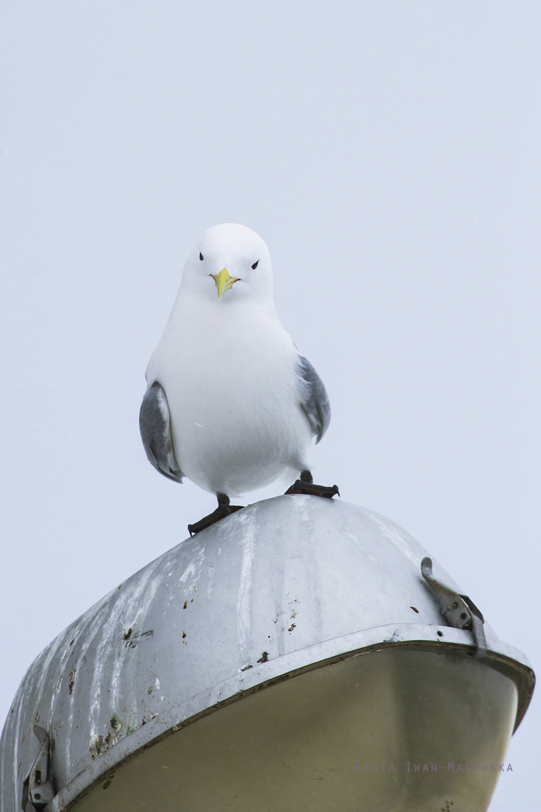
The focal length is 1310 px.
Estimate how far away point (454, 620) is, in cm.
104.5
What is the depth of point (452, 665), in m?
1.041
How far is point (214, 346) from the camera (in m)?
1.194
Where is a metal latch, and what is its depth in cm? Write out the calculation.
Position in the image: (456, 608)
Edges: (421, 561), (486, 653)
Size in the image = sqrt((486 - 421)^2 + (653 - 561)^2) = 113 px
Real size ≈ 9.0 cm
Depth = focal length * real size / size in the image = 1310 * 9.0 / 113 = 104.3 cm
